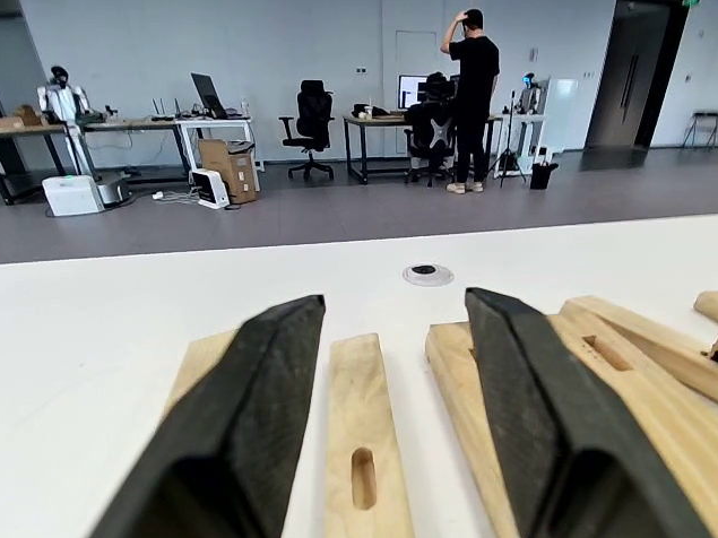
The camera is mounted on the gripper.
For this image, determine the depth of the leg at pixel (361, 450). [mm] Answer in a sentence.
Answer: The depth of the leg at pixel (361, 450) is 164 mm.
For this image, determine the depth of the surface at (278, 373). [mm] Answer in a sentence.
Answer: The depth of the surface at (278, 373) is 69 mm.
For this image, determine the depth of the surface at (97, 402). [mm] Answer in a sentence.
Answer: The depth of the surface at (97, 402) is 243 mm.
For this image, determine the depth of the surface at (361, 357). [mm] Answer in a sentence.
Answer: The depth of the surface at (361, 357) is 225 mm.
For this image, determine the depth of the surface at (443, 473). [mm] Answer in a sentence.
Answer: The depth of the surface at (443, 473) is 174 mm.
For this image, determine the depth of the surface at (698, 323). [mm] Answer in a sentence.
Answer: The depth of the surface at (698, 323) is 288 mm.
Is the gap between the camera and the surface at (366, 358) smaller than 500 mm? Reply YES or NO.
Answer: YES
